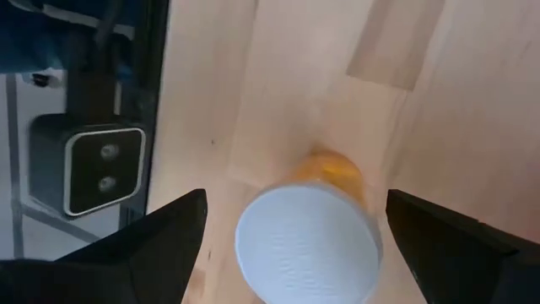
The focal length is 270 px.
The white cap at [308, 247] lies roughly 3.0 centimeters from the fingertips.
